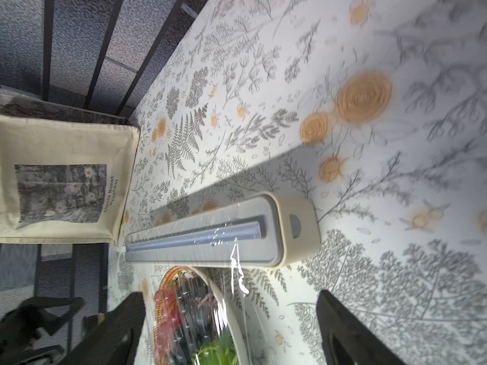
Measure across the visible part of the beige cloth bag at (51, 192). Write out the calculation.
Real size: about 30.4 cm
Edges: (51, 243), (52, 120)
Apparent size = sqrt((52 - 51)^2 + (243 - 120)^2) = 123 px
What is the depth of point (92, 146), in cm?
51.2
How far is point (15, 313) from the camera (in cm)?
29.7
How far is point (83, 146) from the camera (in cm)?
50.0
